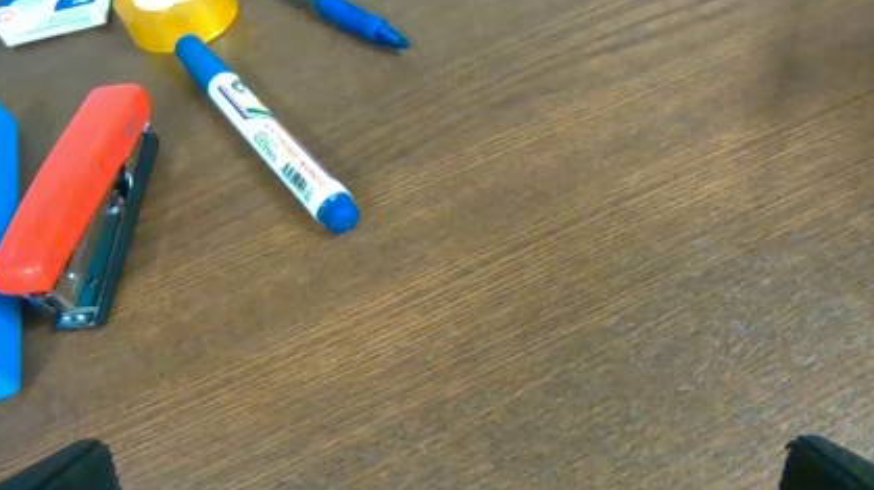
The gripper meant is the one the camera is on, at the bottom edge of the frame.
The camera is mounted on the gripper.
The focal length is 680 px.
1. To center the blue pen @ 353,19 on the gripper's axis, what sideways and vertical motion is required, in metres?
0.048 to the left, 0.023 up
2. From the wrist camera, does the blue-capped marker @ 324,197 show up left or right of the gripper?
left
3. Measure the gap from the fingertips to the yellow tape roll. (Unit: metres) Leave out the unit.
0.298
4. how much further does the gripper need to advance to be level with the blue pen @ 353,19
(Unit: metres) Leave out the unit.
0.256
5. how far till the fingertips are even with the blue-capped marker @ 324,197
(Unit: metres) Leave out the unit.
0.158
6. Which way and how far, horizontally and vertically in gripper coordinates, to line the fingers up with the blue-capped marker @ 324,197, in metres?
0.048 to the left, 0.025 down
